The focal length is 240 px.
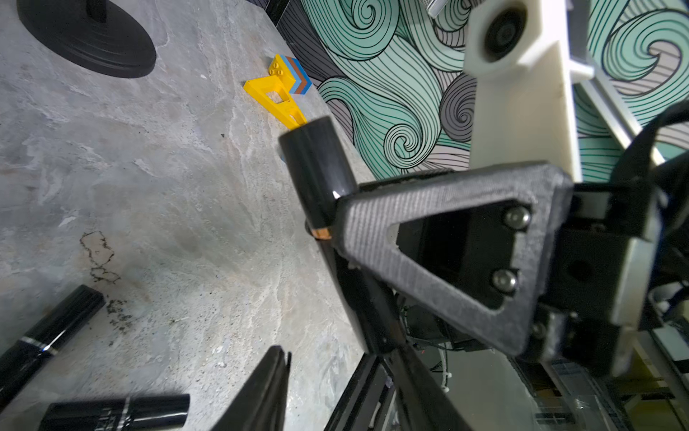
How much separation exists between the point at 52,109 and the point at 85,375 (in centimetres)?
22.5

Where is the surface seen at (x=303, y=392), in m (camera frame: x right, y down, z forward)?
(-0.040, 0.173, 0.259)

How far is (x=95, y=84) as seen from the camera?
0.261 m

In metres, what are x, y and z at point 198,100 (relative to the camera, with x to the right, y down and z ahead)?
(-0.203, -0.160, 0.346)

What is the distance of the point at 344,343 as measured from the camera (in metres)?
0.323

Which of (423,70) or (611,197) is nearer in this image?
(611,197)

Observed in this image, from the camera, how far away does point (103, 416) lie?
0.498ft

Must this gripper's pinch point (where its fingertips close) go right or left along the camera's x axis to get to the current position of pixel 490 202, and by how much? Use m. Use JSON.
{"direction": "right", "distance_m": 0.048}

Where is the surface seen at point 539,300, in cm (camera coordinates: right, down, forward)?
(7.4, 2.8, 8.9)

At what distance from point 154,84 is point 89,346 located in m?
0.289

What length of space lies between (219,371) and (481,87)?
283 mm

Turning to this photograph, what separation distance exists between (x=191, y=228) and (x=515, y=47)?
294 mm

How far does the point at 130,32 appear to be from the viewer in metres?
0.297

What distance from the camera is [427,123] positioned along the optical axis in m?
0.590

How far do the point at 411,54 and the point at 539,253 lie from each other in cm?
61.0

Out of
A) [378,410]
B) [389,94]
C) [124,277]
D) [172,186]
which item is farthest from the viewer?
[389,94]

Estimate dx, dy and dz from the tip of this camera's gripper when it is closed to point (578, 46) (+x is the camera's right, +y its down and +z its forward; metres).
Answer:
(0.111, -0.126, 0.017)

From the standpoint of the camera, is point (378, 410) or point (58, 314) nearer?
point (58, 314)

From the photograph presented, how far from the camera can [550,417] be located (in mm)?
561

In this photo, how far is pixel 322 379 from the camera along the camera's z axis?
0.279 metres

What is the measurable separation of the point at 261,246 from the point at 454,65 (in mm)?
538

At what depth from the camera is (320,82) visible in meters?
0.690

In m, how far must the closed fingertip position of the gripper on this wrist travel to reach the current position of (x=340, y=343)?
0.246

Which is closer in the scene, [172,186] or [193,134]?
[172,186]

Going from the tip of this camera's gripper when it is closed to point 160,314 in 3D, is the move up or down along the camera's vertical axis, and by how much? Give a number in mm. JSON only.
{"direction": "down", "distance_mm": 26}

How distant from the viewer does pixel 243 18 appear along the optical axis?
21.31 inches

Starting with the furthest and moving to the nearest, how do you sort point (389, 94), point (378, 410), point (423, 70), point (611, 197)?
point (389, 94)
point (423, 70)
point (378, 410)
point (611, 197)
